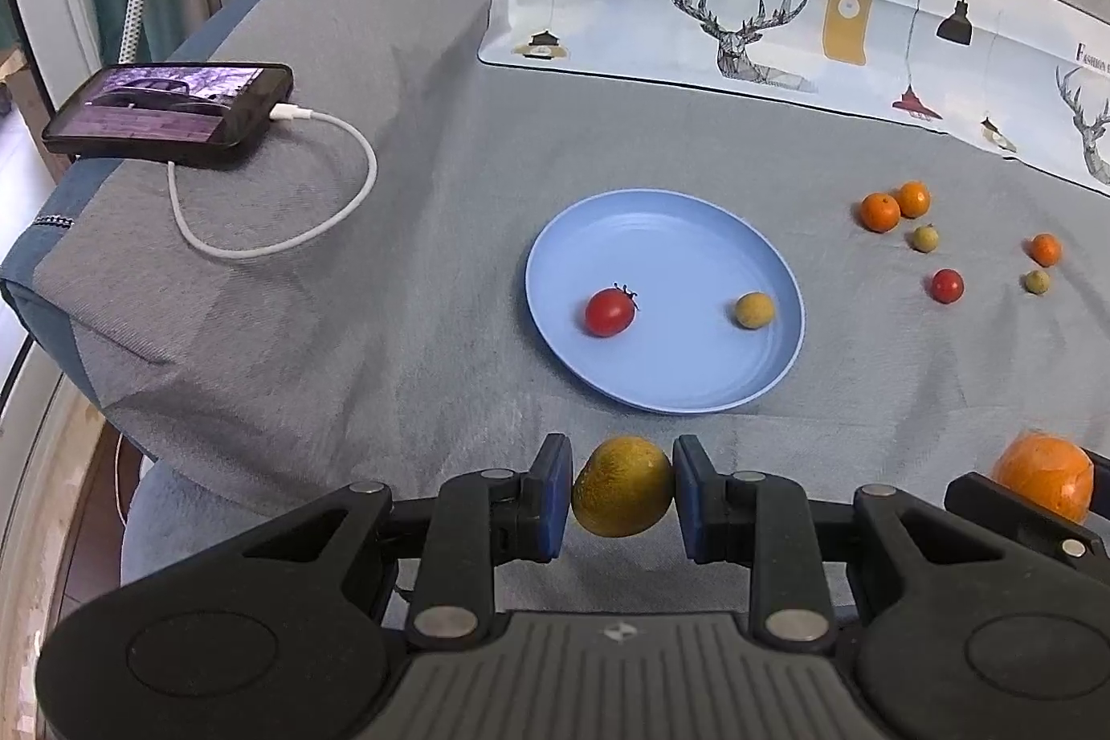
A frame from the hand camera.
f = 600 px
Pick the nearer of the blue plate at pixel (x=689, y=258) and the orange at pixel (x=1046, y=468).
The orange
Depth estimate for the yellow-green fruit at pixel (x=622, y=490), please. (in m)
0.134 m
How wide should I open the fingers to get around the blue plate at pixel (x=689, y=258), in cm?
19.5 cm
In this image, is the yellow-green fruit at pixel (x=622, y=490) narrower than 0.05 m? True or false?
True
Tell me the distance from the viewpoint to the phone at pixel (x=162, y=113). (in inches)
9.1 in
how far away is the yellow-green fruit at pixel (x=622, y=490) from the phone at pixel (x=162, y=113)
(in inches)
11.7 in
